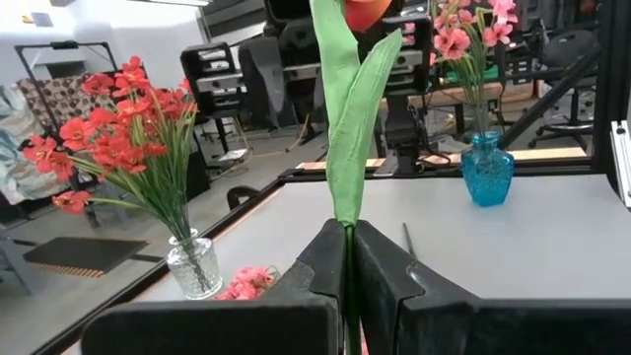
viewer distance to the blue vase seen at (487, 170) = 0.55 metres
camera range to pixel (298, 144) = 4.87 metres
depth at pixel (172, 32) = 4.48 metres
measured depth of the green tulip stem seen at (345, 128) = 0.11 metres
